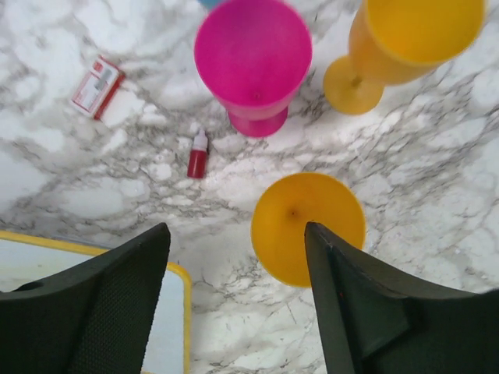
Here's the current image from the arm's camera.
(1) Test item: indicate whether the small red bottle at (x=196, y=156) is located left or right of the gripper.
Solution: Left.
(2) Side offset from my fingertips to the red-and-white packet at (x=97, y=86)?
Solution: 7.1 in left.
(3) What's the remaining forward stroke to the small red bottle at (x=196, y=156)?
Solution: 7.3 in.
